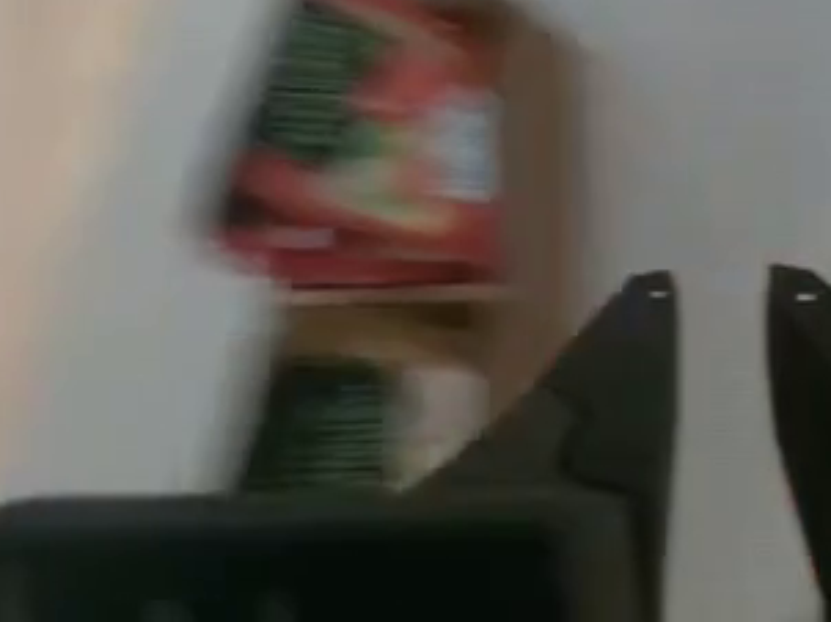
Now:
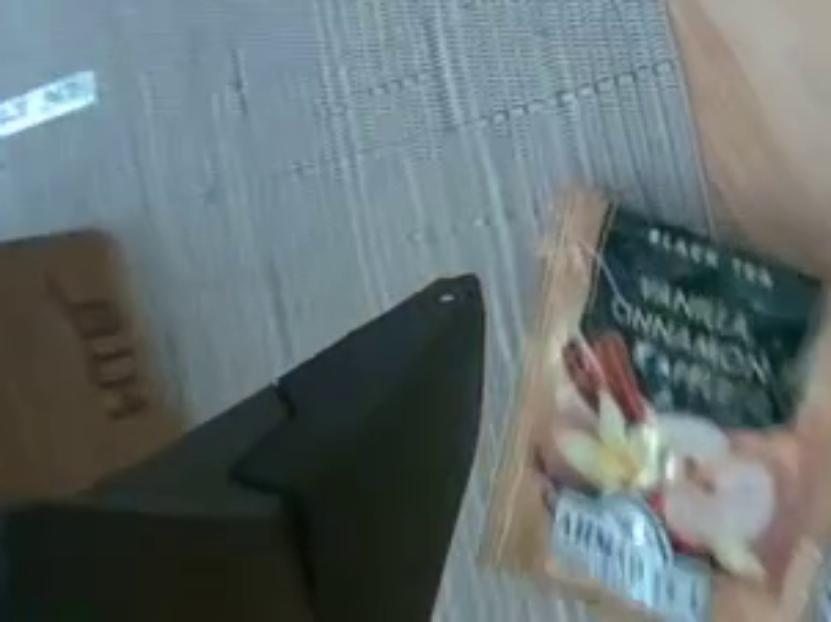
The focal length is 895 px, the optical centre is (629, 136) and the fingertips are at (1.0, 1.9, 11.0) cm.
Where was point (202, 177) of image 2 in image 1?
[678, 53]
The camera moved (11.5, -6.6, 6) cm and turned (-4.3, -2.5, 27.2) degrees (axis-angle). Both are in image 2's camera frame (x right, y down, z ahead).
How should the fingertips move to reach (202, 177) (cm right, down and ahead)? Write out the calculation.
Same point in image 1: (678, 53)
Lens distortion: small
With the camera's turn undone = (678, 53) rotated by (4.3, 2.5, -27.2) degrees = (657, -36)
Parallax in x = 657 - 202 = 455 px
Pixels from centre = 657 - 629 = 28 px
Depth = (focal length · move right - pixels from centre · move ahead) / parallax = (895 · 11.5 - 28 · 6) / 455 = (10292.5 - 168) / 455 = 10124.5 / 455 = 22.3 cm
Right of the camera = (x - centre x) · depth / focal length = (202 - 629) · 22.3 / 895 = -10.6 cm
Down from the camera = (y - centre y) · depth / focal length = (177 - 136) · 22.3 / 895 = 1.0 cm
Offset = (right, down, depth) - fingertips = (-10.6, 1.0, 22.3) - (1.0, 1.9, 11.0) = (-11.6, -0.9, 11.3) cm
Between the fingers? no
